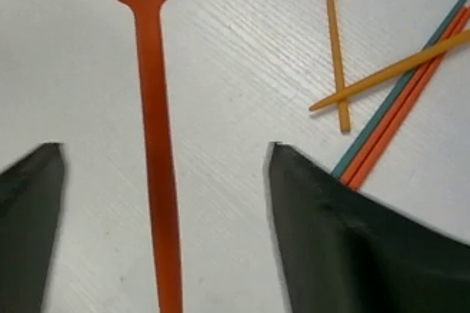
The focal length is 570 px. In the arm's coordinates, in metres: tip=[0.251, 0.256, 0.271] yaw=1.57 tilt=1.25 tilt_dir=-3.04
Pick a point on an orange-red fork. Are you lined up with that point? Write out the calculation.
Orange-red fork: at (152, 93)
Where the gripper would land if lowered straight down: (275, 244)
Gap right in the image ≈ -0.002 m
Gap up in the image ≈ 0.016 m
Image right, in the arm's axes = (cos(yaw), sin(yaw)) = (cos(1.57), sin(1.57)) = (0.001, 1.000)
Image up, in the arm's axes = (-sin(yaw), cos(yaw)) = (-1.000, 0.001)
Move = gap right · image right + gap up · image up = -0.002 · (0.001, 1.000) + 0.016 · (-1.000, 0.001) = (-0.016, -0.002) m
New position = tip + move = (0.251, 0.256) + (-0.016, -0.002) = (0.235, 0.254) m
Distance to move = √((-0.016)² + (-0.002)²) = 0.016 m
Lined up (within 0.02 m)? 0.016 < 0.02, so yes
